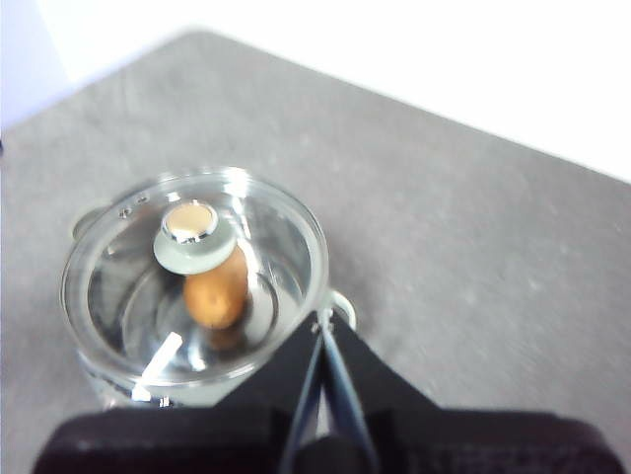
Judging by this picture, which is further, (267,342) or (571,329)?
(571,329)

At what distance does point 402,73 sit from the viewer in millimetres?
793

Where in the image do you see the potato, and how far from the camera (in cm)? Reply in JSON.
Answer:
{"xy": [218, 288], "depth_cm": 43.4}

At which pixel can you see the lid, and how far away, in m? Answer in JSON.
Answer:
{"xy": [198, 286], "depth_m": 0.435}

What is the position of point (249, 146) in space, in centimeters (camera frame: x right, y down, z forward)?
(-12.1, -14.7, 73.4)

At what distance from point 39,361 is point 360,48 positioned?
687 mm

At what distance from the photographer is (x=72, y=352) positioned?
0.495 m

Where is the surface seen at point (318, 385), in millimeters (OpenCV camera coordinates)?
(-1, 39, 117)

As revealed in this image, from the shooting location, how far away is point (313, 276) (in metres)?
0.416

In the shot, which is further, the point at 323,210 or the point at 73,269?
the point at 323,210

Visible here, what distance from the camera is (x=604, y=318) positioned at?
21.07 inches

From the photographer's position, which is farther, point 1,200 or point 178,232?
point 1,200

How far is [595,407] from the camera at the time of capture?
46.6 cm

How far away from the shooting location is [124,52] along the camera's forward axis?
90.8 centimetres

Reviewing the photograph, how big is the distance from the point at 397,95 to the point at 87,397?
0.680 metres

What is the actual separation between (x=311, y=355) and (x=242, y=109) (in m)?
0.758

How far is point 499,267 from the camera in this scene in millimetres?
583

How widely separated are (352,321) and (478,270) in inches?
10.22

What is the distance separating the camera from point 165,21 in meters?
0.956
